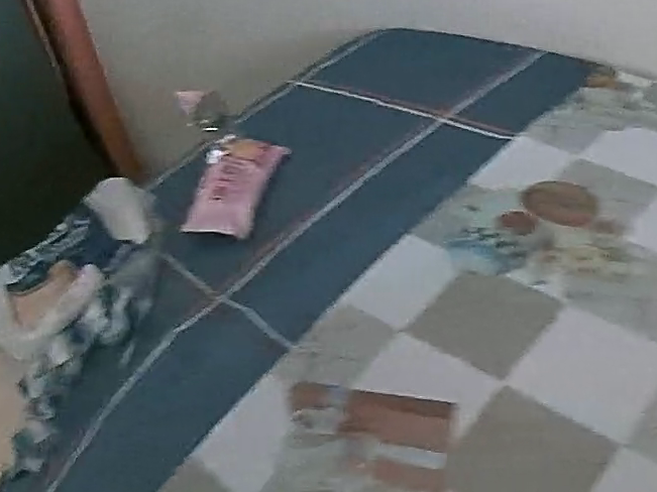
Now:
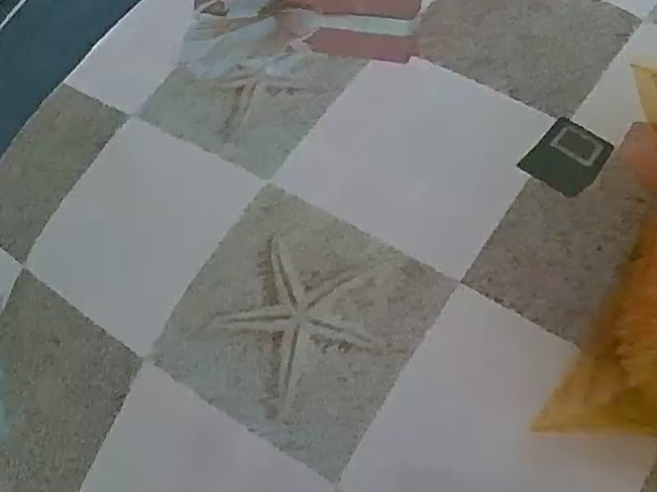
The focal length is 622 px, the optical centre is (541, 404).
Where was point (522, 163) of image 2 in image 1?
out of view
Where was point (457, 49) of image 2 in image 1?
[476, 485]
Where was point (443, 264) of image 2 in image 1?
out of view
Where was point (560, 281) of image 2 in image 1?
out of view
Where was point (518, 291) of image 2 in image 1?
out of view
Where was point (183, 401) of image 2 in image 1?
out of view
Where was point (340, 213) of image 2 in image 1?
out of view
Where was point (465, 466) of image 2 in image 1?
out of view
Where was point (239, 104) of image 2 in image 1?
out of view
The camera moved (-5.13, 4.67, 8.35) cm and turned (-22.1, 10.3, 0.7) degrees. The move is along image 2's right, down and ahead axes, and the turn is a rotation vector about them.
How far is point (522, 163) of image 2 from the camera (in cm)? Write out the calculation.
Match in image 1: out of view, so can't triangulate
Depth ≈ 17.0 cm
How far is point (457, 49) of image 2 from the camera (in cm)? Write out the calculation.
Match in image 1: (476, 485)
Lens distortion: too large to triangulate
Depth ≈ 17.6 cm
